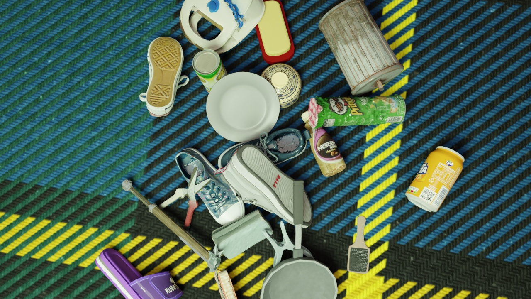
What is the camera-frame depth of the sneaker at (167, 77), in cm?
94.9
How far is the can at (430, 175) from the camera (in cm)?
89.0
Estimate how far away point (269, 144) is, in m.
0.871
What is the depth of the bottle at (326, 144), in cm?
92.6
